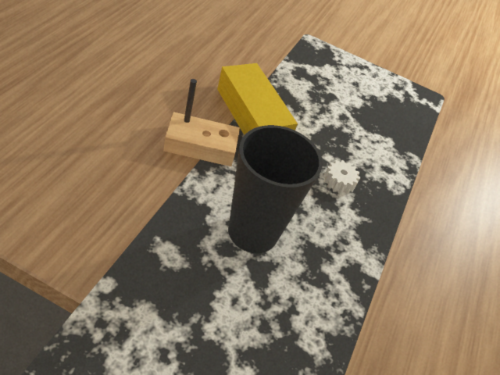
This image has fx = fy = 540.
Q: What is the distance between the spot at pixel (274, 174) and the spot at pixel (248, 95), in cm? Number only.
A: 14.2
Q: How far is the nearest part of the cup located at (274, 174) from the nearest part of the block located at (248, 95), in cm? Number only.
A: 8.3
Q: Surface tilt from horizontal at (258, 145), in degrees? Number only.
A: 84
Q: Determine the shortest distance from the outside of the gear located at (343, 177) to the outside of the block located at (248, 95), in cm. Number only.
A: 5.3
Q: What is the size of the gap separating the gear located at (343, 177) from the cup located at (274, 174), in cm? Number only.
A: 8.4
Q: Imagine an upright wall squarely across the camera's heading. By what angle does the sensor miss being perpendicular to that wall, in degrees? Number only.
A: 43
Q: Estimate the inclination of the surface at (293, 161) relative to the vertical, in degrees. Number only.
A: 6
